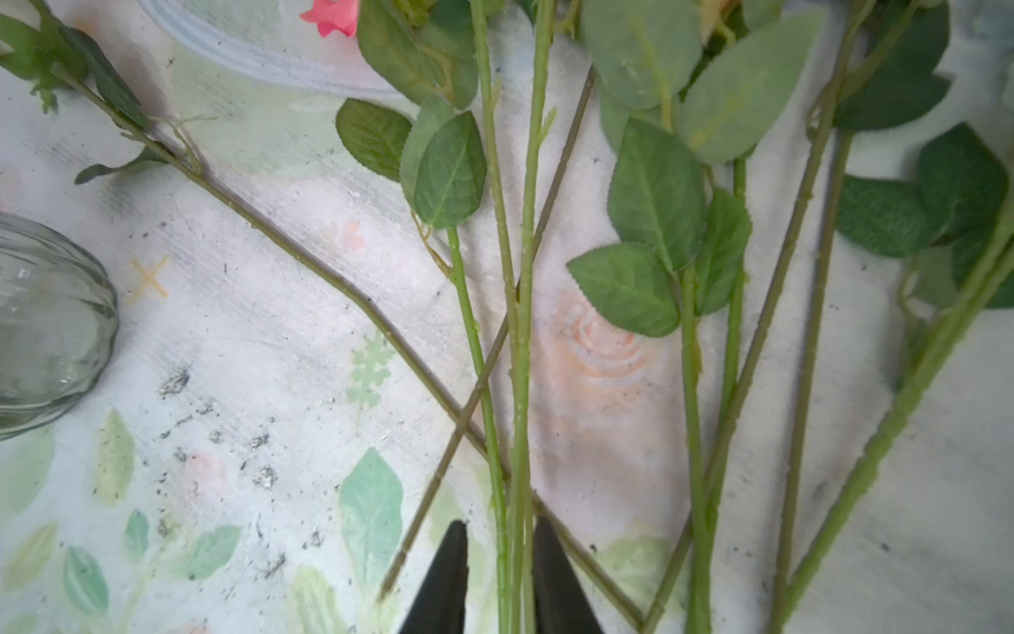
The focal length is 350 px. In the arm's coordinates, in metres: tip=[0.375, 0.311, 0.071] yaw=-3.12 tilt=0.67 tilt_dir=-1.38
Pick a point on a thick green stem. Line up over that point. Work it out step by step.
Thick green stem: at (526, 331)
Going straight down, the gripper lands at: (517, 488)
Offset right in the image ≈ 0.004 m
Offset up in the image ≈ 0.062 m
Image right, in the arm's axes = (cos(yaw), sin(yaw)) = (cos(-3.12), sin(-3.12)) = (-1.000, -0.022)
Image up, in the arm's axes = (-sin(yaw), cos(yaw)) = (0.022, -1.000)
Move = offset right · image right + offset up · image up = 0.004 · (-1.000, -0.022) + 0.062 · (0.022, -1.000) = (-0.003, -0.062) m
Goal = tip + move = (0.375, 0.311) + (-0.003, -0.062) = (0.372, 0.249) m
Distance to move = √((-0.003)² + (-0.062)²) = 0.062 m
Already lined up (within 0.02 m)? 0.062 ≥ 0.02, so no
